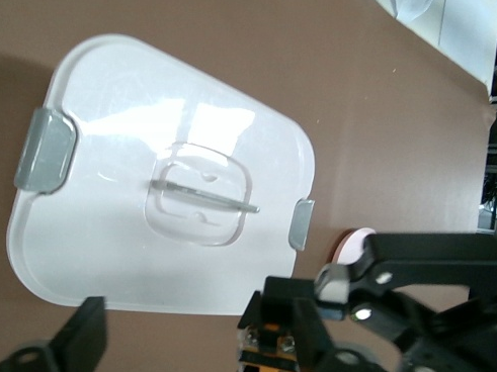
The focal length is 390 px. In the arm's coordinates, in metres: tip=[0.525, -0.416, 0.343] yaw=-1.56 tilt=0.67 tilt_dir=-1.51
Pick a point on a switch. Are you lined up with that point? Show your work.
Switch: pixel (266, 369)
Where the gripper would land if lowered straight down: (65, 247)
Offset right in the image ≈ 0.036 m
Offset up in the image ≈ -0.030 m
Image right, in the arm's axes = (cos(yaw), sin(yaw)) = (cos(-1.56), sin(-1.56)) = (0.011, -1.000)
Image up, in the arm's axes = (-sin(yaw), cos(yaw)) = (1.000, 0.011)
Move = offset right × image right + offset up × image up = 0.036 × (0.011, -1.000) + (-0.030) × (1.000, 0.011) = (-0.030, -0.036) m
New position = tip + move = (0.525, -0.416) + (-0.030, -0.036) = (0.495, -0.452) m
Length of the move = √((-0.030)² + (-0.036)²) = 0.047 m
Lined up (within 0.02 m)? 0.047 ≥ 0.02, so no
